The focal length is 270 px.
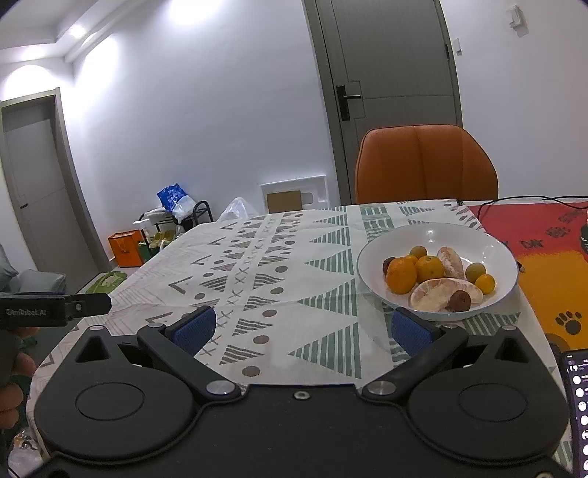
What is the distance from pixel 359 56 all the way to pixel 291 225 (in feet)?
4.777

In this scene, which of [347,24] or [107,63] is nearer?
[347,24]

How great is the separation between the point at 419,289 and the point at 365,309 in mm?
67

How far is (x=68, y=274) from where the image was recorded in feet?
6.365

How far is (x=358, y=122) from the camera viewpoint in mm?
1613

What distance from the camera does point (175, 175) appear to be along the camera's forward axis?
2.008 m

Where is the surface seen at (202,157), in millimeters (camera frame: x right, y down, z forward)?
(-750, -642, 1911)

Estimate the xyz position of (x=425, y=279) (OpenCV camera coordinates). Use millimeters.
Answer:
(148, 44, 305)

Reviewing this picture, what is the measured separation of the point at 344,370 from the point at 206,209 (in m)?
1.983

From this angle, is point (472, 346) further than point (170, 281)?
No

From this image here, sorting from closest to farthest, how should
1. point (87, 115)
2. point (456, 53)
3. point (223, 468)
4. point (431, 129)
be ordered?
1. point (223, 468)
2. point (431, 129)
3. point (456, 53)
4. point (87, 115)

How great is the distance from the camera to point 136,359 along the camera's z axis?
0.247 feet

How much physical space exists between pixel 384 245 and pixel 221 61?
186.0 cm

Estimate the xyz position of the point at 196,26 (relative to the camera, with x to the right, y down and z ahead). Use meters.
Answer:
(-0.780, -1.595, 1.435)

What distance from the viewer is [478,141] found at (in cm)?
129.1

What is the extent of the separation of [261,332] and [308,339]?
0.199ft

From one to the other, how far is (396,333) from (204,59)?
6.936 ft

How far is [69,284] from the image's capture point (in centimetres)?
194.0

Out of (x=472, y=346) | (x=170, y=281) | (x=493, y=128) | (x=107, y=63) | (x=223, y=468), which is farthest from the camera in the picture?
(x=107, y=63)

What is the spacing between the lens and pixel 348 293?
34.3 cm

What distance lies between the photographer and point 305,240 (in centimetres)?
50.7

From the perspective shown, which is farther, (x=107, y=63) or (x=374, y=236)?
(x=107, y=63)

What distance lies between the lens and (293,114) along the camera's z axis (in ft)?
5.477
